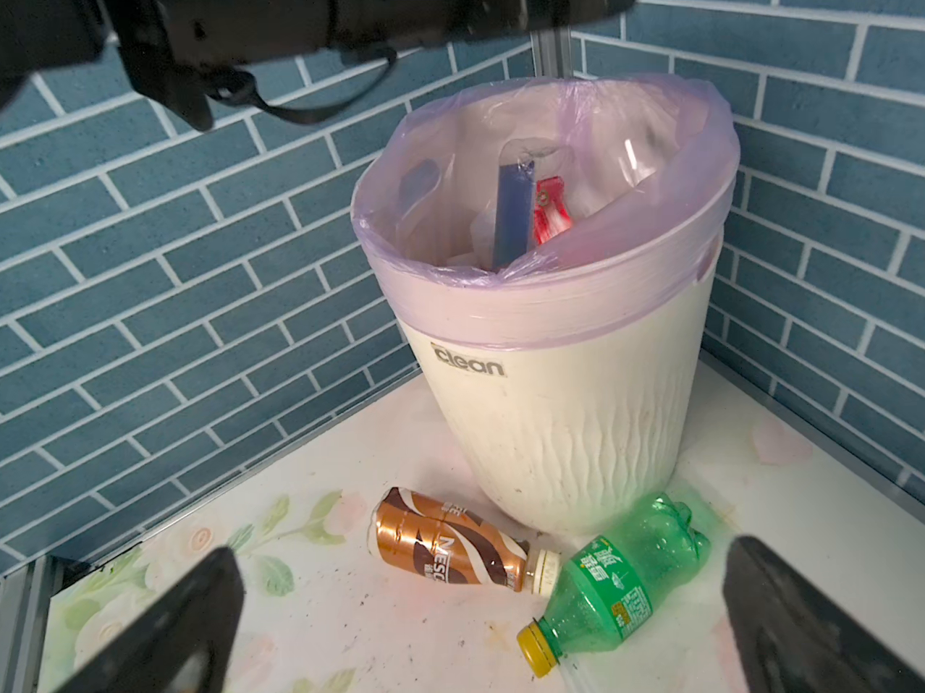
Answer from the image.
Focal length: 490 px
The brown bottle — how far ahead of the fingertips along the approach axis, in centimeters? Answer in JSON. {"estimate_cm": 21.6}
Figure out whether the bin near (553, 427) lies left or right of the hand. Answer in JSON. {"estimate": "right"}
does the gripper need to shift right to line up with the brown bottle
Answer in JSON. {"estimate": false}
